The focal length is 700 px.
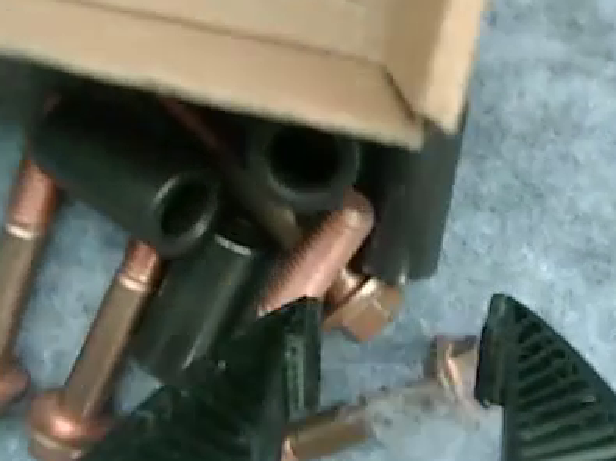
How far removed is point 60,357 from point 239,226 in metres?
0.058

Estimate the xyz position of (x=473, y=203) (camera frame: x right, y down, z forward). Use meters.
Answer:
(0.034, -0.005, 0.141)

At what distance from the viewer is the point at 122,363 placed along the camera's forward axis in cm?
15.9

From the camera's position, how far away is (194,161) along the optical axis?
0.125 m

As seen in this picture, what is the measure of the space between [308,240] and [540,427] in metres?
0.056

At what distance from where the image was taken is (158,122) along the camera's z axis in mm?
132

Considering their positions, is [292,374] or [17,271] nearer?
[292,374]

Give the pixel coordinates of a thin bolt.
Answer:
[331,435]

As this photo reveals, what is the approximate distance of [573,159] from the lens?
0.135 meters

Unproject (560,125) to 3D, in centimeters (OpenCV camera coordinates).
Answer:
(4.9, -2.1, 13.3)

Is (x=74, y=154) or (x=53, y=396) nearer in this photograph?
(x=74, y=154)

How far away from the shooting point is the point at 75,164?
0.127m

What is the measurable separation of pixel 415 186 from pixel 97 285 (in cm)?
7.6

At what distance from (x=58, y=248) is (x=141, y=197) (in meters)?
0.045

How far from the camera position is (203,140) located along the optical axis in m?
0.132

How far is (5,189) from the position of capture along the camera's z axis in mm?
154

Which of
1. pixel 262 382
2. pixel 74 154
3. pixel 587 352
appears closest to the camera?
pixel 262 382

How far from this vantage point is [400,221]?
12.8 centimetres
